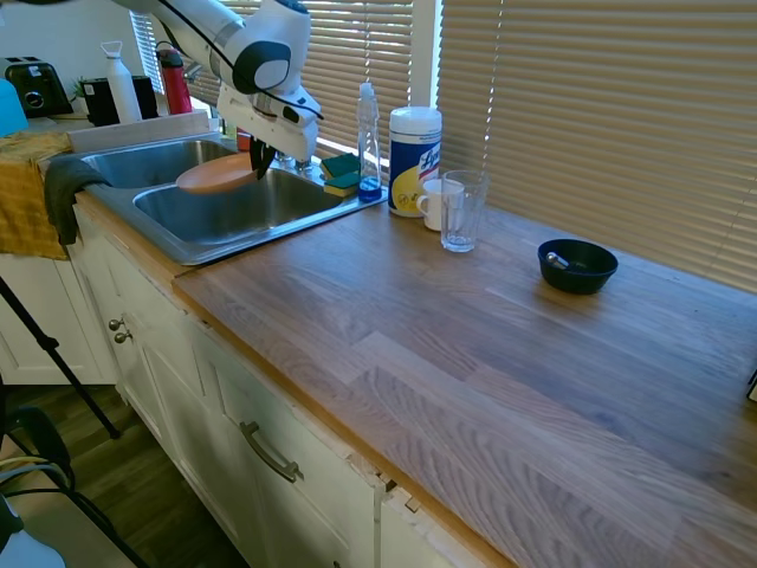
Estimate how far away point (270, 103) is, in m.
0.794
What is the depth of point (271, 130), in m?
0.856
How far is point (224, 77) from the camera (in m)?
0.692
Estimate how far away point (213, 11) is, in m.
0.673
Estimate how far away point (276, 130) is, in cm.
85.2
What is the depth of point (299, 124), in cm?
80.7
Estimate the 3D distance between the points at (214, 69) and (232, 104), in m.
0.168
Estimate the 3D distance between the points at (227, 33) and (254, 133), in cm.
22.6
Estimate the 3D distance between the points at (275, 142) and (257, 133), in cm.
3.9
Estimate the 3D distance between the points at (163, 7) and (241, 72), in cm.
17.1
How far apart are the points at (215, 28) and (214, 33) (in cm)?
0.7
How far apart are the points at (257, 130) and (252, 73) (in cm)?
19.8
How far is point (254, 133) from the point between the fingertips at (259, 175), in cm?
10.5
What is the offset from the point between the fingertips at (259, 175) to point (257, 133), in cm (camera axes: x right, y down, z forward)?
1.8, -5.9, -8.8
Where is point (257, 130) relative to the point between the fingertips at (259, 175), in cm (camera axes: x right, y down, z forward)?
1.9, -6.3, -9.2
